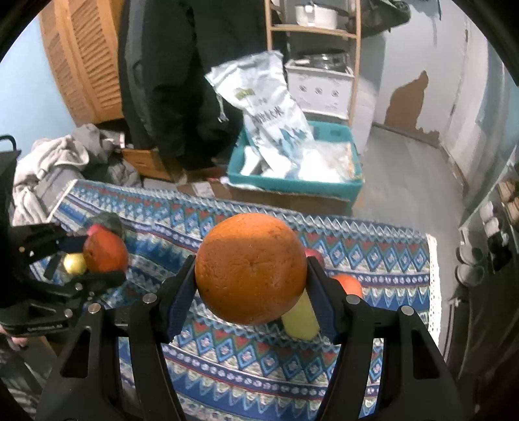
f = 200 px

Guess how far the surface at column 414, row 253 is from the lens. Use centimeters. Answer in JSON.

{"value_cm": 28.3}

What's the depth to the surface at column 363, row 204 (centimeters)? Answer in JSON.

{"value_cm": 82.3}

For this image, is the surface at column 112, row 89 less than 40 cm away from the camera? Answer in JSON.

{"value": false}

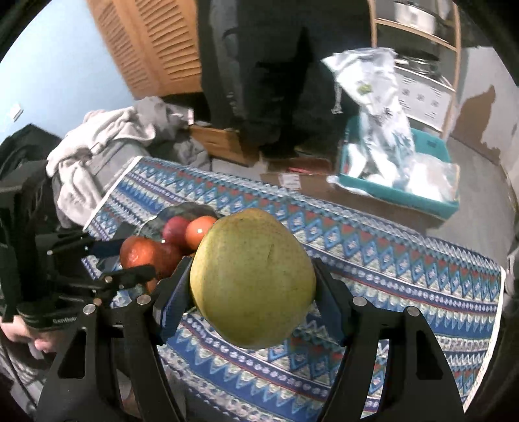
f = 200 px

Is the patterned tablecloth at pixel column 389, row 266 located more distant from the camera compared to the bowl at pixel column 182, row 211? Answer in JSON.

{"value": false}

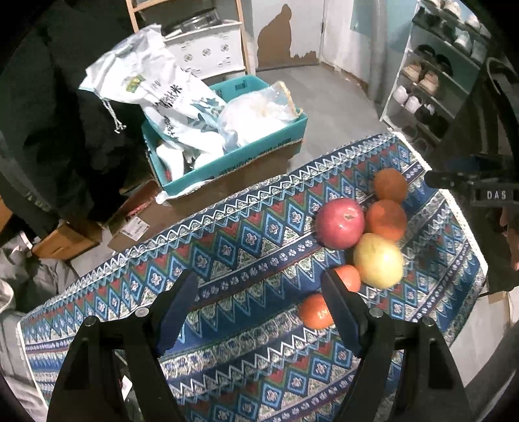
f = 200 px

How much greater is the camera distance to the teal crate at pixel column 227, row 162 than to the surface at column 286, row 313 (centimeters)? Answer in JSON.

{"value_cm": 13.7}

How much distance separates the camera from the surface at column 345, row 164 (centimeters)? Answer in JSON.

{"value_cm": 30.9}

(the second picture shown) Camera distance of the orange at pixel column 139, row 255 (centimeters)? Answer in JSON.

{"value_cm": 16.4}

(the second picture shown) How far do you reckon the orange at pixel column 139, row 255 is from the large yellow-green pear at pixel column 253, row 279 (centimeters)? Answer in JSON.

{"value_cm": 13.2}

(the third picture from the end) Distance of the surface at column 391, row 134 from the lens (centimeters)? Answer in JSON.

{"value_cm": 115.6}

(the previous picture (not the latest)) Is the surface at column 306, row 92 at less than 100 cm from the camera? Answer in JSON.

{"value": true}

